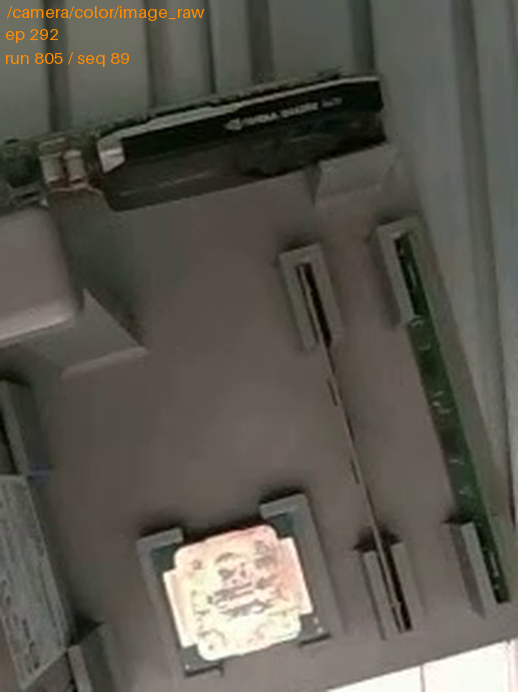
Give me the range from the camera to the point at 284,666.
13.8in.
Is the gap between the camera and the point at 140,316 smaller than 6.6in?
No.
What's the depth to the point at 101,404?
14.2in.
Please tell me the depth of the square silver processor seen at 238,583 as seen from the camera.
13.4in.
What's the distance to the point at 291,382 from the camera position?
14.3in.
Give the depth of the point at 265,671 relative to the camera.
13.8in.
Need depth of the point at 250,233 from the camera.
14.5in.
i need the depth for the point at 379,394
14.2in.
